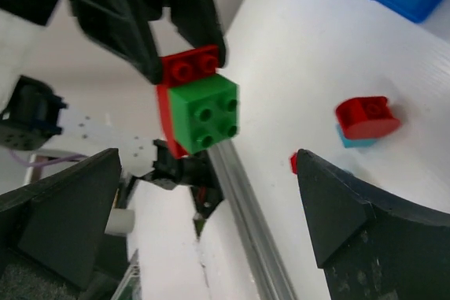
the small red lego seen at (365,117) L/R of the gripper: Right
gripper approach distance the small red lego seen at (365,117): 0.12m
